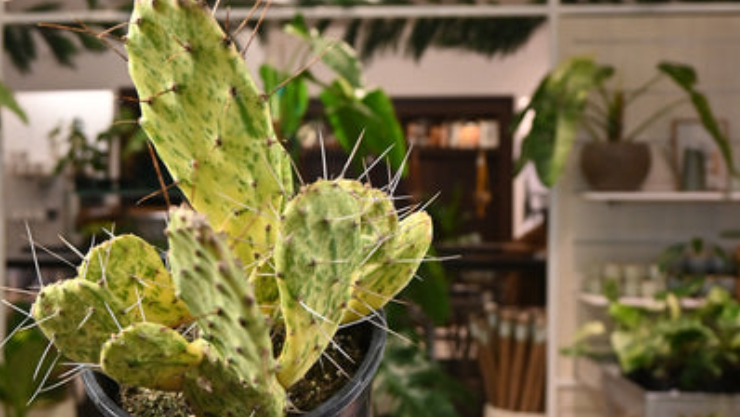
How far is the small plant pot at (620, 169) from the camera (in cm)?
436.3
